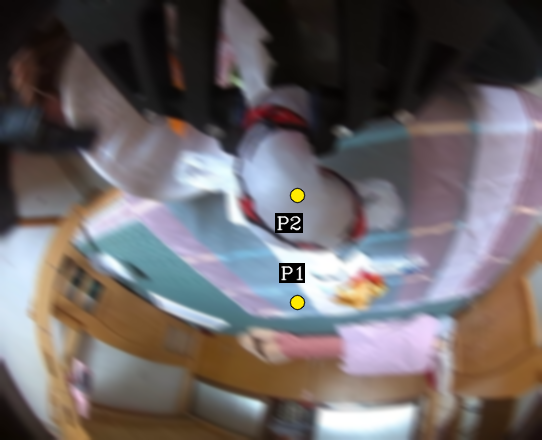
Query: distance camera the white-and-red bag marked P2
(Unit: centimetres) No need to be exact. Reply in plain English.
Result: Somewhere near 8 centimeters.
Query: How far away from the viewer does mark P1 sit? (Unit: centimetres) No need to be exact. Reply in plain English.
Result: Depth: 66 centimeters.
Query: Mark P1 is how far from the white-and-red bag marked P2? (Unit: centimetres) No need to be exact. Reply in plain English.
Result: Best guess: 64 centimeters.
